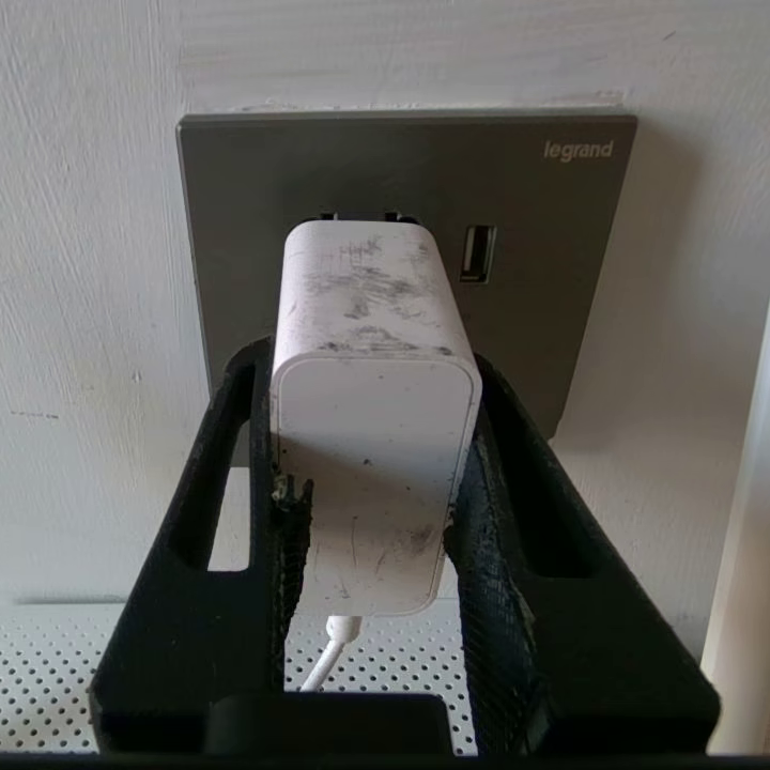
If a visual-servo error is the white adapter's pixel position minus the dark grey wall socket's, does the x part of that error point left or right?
left
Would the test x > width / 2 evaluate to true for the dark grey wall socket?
yes
